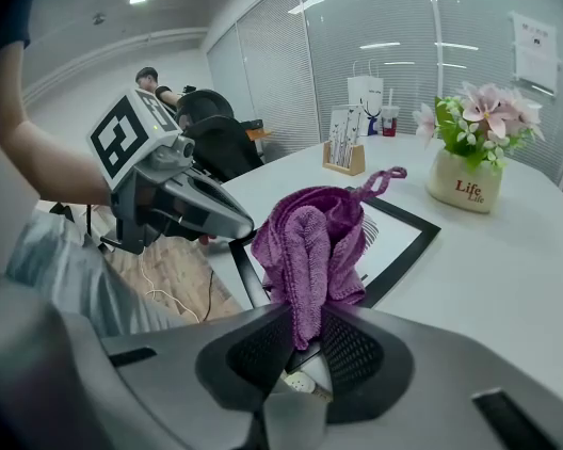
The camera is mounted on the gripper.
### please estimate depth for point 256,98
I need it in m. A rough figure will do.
1.96

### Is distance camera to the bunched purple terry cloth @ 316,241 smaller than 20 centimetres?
yes

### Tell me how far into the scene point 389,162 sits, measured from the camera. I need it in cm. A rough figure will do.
34

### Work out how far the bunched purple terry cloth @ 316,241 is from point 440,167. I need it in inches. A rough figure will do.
10

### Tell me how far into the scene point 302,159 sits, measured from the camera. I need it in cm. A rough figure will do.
47

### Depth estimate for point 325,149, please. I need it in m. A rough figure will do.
0.36

